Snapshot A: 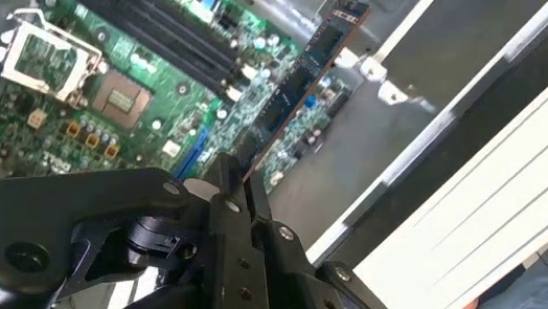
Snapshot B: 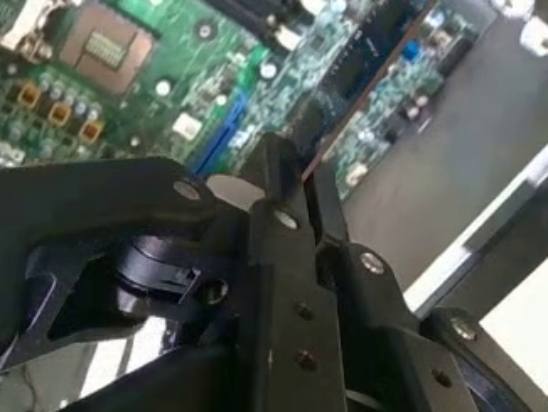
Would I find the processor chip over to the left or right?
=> left
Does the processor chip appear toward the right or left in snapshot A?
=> left
